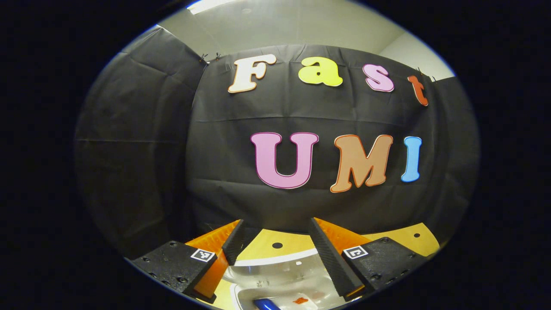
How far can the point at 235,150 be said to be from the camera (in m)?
0.662

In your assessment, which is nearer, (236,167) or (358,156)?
(358,156)

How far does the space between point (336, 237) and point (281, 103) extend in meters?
0.634

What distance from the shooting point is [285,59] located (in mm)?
601

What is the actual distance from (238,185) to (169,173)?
37.6 centimetres

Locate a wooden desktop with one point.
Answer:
(413, 241)

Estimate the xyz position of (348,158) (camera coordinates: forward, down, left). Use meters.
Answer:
(0.542, 0.011, -0.320)

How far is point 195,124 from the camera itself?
2.278 ft

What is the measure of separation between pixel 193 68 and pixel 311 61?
739mm

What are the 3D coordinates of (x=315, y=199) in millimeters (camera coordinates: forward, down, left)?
(614, 241, -195)

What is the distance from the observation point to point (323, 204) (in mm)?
612

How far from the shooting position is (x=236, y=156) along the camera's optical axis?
2.176ft

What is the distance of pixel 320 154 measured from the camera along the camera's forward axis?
575 mm

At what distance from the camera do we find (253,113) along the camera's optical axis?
636 mm

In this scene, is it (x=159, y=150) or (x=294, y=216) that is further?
(x=294, y=216)

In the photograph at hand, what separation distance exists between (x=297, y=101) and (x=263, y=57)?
0.444 m

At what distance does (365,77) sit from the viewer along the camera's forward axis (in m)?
0.498
